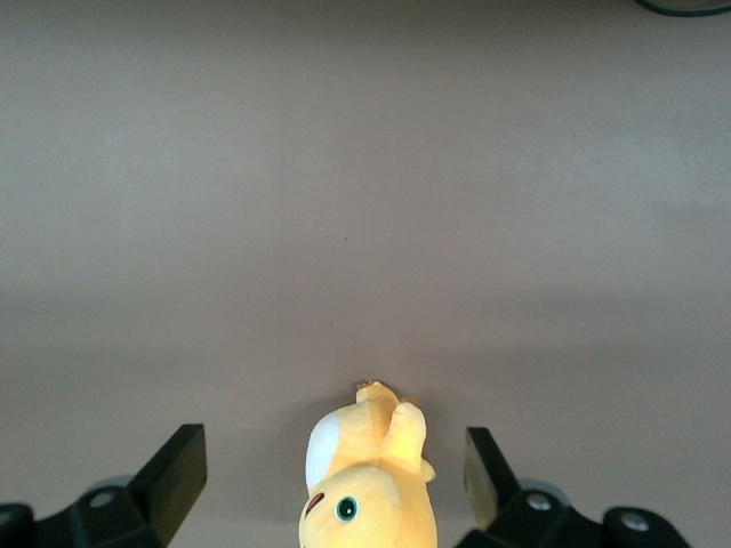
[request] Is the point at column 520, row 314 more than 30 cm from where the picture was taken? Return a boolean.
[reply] True
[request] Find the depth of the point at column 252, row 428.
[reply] Approximately 55.6 cm.
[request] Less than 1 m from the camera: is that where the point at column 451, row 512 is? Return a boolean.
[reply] True
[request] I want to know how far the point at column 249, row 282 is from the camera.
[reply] Approximately 53.7 cm.
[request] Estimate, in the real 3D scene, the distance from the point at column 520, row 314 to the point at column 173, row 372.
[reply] Approximately 42.3 cm.
